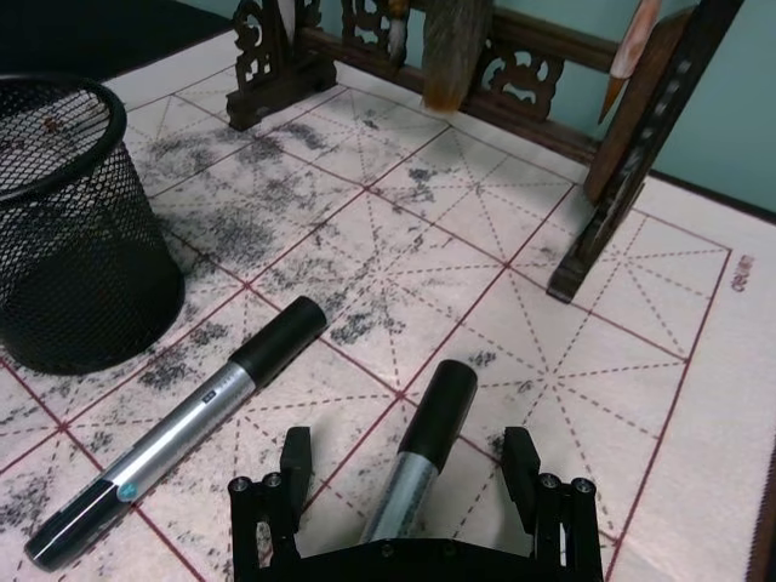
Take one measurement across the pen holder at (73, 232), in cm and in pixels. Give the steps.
Real span ≈ 12.4 cm
Opposite edges: (92, 81), (92, 372)
Apparent span = 372 - 81 = 291 px
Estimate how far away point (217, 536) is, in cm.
17.2
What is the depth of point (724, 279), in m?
0.262
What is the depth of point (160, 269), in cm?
21.8
